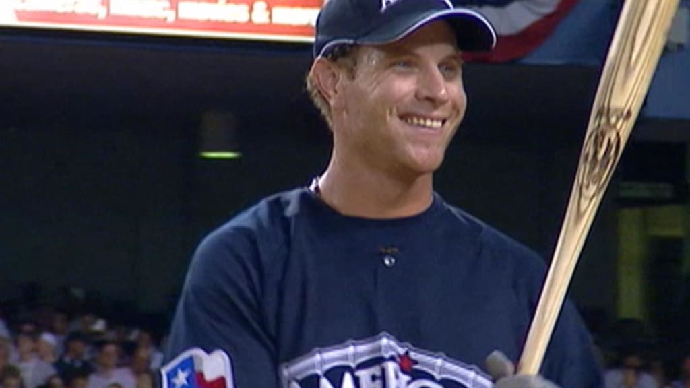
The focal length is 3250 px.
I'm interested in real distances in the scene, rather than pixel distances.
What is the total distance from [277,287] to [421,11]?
1.53ft

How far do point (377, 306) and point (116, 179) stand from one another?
1019 inches

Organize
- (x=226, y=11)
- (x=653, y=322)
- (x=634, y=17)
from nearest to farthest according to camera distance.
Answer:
1. (x=634, y=17)
2. (x=226, y=11)
3. (x=653, y=322)

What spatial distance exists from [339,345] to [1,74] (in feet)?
62.1

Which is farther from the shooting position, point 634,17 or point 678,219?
point 678,219

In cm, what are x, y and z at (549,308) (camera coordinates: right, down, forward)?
(29, 16, 466)

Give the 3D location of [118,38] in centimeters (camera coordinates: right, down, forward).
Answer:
(-138, -94, 1978)

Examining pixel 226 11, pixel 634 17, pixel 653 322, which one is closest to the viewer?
pixel 634 17

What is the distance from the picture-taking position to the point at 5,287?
94.9 ft

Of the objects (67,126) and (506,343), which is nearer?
(506,343)

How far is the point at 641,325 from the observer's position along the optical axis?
2581cm

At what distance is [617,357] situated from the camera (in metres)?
22.2

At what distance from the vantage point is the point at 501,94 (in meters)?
24.6

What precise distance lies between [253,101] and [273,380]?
68.8 feet

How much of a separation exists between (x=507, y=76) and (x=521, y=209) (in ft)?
27.8

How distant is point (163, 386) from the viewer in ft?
16.3

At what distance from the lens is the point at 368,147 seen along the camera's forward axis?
494 cm

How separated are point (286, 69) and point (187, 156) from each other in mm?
7778

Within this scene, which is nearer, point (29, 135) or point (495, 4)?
point (495, 4)

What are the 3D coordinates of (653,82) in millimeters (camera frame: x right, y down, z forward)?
(2002, -723, 21078)

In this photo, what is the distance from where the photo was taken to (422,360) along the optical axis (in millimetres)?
4801

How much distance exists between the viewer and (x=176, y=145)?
30109 mm

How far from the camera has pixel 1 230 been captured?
99.8 ft
